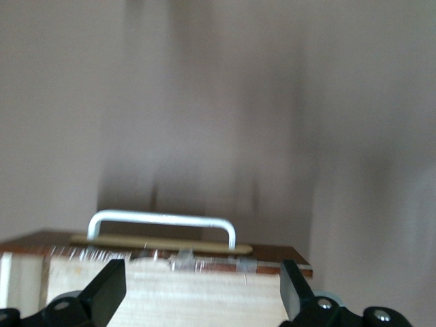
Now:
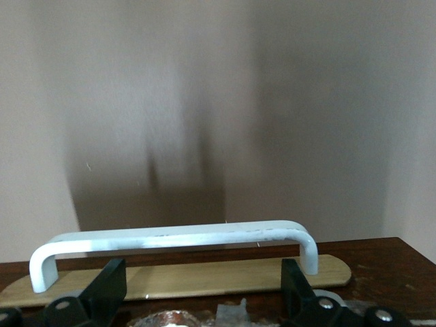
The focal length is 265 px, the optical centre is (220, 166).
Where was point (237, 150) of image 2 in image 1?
[213, 204]
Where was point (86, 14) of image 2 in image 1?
[139, 111]
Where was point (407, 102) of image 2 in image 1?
[324, 190]
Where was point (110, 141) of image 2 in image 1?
[134, 184]
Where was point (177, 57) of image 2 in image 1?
[186, 142]
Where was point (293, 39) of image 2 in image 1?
[256, 143]
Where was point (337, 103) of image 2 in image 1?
[280, 184]
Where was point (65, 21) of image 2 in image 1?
[126, 113]
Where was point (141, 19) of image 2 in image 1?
[169, 119]
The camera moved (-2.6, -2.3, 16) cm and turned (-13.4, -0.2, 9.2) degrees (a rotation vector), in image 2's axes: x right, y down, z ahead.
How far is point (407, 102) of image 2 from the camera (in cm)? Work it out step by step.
Match in image 1: (324, 190)
Lens distortion: small
Corrected for the turn = (324, 190) rotated by (13.4, 0.2, -9.2) degrees = (324, 111)
Disparity in x = 324 - 407 = -83 px
Pixels from centre = 324 - 220 = 104 px
Depth = (focal length · move right - pixels from centre · move ahead) / disparity = (265 · (-2.6) - 104 · 16) / (-83) = (-689 - 1664) / (-83) = -2353 / (-83) = 28.3 cm
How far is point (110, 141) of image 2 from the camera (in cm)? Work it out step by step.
Match in image 1: (134, 184)
Lens distortion: small
Corrected for the turn = (134, 184) rotated by (13.4, 0.2, -9.2) degrees = (134, 136)
Disparity in x = 134 - 110 = 24 px
Pixels from centre = 134 - 220 = -86 px
Depth = (focal length · move right - pixels from centre · move ahead) / disparity = (265 · (-2.6) - (-86) · 16) / 24 = (-689 - (-1376)) / 24 = 687 / 24 = 28.6 cm
